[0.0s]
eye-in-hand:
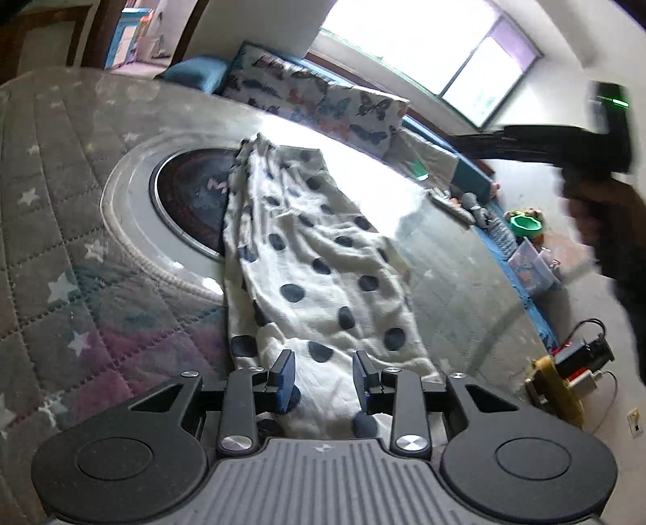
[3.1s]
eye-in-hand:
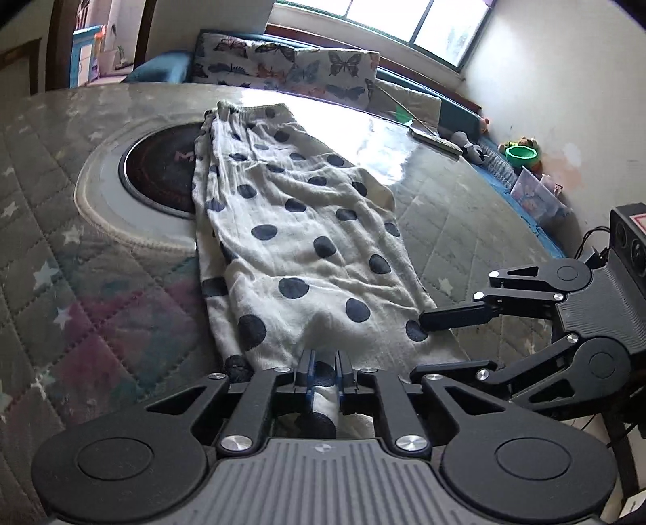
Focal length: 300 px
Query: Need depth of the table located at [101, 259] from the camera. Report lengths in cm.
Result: 17.3 cm
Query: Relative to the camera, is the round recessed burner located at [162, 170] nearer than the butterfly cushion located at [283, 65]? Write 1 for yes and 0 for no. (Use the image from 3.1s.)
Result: 1
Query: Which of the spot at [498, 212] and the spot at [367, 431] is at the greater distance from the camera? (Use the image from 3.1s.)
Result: the spot at [498, 212]
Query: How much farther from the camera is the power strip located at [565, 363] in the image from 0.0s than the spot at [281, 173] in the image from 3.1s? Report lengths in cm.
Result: 7.1 cm
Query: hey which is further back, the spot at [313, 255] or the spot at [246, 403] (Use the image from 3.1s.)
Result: the spot at [313, 255]
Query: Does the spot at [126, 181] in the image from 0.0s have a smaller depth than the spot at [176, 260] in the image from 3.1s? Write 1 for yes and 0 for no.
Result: 0
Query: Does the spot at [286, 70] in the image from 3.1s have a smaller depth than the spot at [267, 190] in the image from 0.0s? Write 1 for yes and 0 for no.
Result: 0
